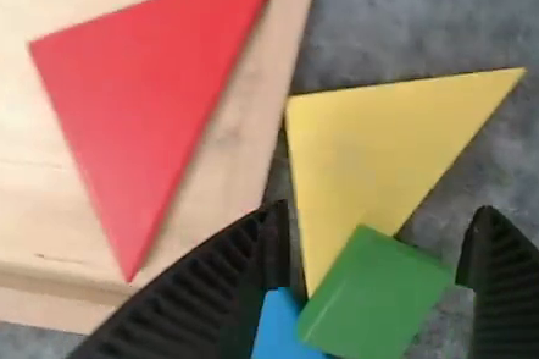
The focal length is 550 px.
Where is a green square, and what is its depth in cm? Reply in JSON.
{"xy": [367, 310], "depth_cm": 16.1}
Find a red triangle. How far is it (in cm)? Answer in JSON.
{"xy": [134, 76], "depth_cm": 15.3}
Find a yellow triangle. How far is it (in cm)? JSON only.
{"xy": [372, 148], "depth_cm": 16.3}
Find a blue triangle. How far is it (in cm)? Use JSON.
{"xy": [277, 344], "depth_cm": 16.6}
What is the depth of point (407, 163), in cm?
16.5
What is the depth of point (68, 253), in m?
0.159
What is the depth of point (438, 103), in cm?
16.4
